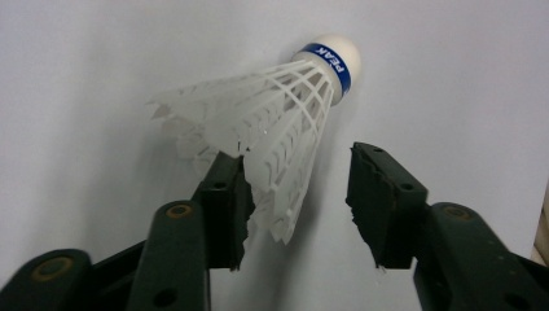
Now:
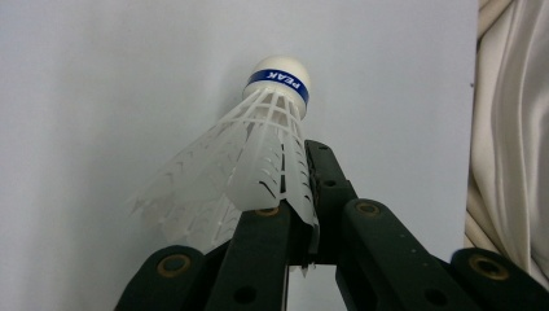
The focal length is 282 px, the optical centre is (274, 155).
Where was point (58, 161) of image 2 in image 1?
[89, 95]
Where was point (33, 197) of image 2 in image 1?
[57, 131]
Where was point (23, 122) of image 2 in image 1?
[57, 46]
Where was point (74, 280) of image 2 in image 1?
[90, 229]
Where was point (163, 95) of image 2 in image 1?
[213, 37]
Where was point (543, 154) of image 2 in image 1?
out of view
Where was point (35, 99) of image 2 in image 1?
[73, 22]
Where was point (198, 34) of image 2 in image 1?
out of view
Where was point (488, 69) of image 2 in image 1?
out of view
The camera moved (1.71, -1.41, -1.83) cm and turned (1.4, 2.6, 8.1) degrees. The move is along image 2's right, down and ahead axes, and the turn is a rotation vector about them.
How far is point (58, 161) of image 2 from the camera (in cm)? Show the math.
In image 1: (89, 95)
Lens distortion: small
Without the rotation = (89, 95) rotated by (-1.4, -2.6, -8.1) degrees = (65, 129)
Shift in y = 129 - 161 = -32 px
Pixels from centre = 129 - 155 = -26 px
Depth = (focal length * move down - pixels from centre * move ahead) / shift = (282 * (-1.41) - (-26) * (-1.83)) / (-32) = (-397.62 - 47.58) / (-32) = -445.2 / (-32) = 13.9 cm
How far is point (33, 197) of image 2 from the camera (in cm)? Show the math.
In image 1: (57, 131)
Lens distortion: small
Without the rotation = (57, 131) rotated by (-1.4, -2.6, -8.1) degrees = (35, 170)
Shift in y = 170 - 197 = -27 px
Pixels from centre = 170 - 155 = 15 px
Depth = (focal length * move down - pixels from centre * move ahead) / shift = (282 * (-1.41) - 15 * (-1.83)) / (-27) = (-397.62 - (-27.45)) / (-27) = -370.17 / (-27) = 13.7 cm
